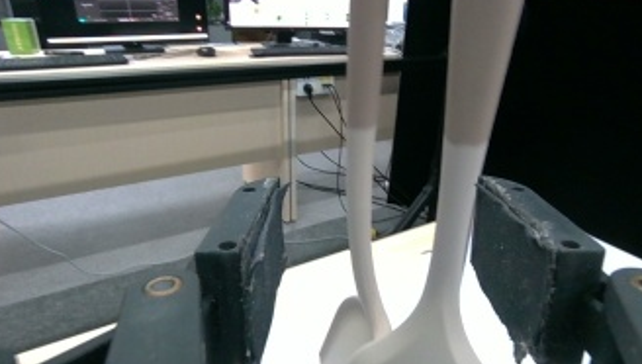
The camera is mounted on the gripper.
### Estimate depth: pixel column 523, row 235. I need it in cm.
8.0

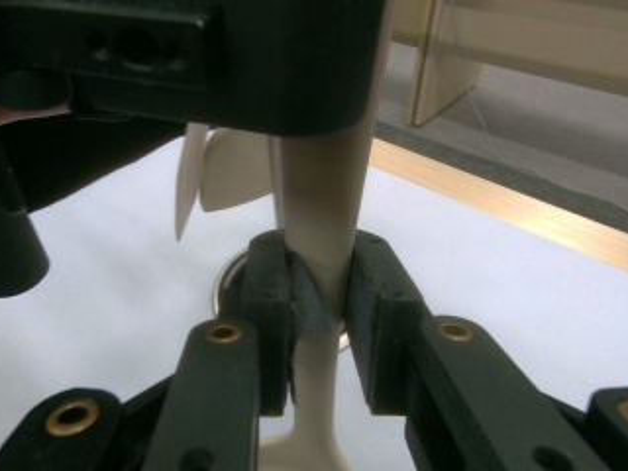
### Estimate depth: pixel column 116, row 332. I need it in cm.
34.4

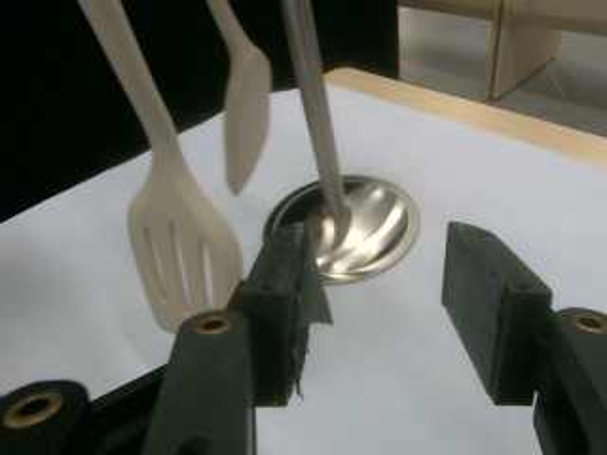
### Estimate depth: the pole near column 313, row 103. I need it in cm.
30.2

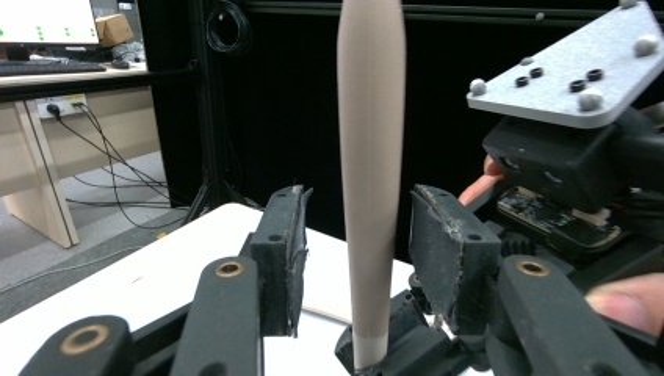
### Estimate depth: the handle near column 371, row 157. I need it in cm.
8.1

